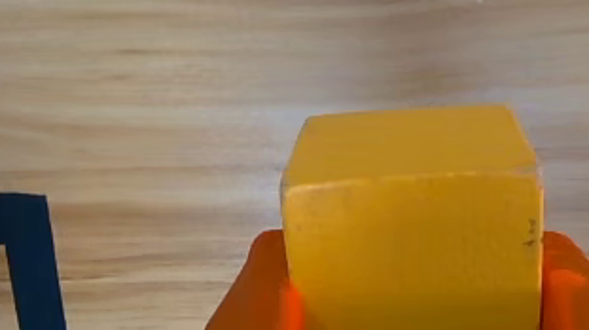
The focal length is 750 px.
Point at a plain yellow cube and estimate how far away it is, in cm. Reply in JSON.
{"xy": [411, 205], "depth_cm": 11.6}
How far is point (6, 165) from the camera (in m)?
0.282
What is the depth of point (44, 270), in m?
0.293
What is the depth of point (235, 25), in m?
0.265
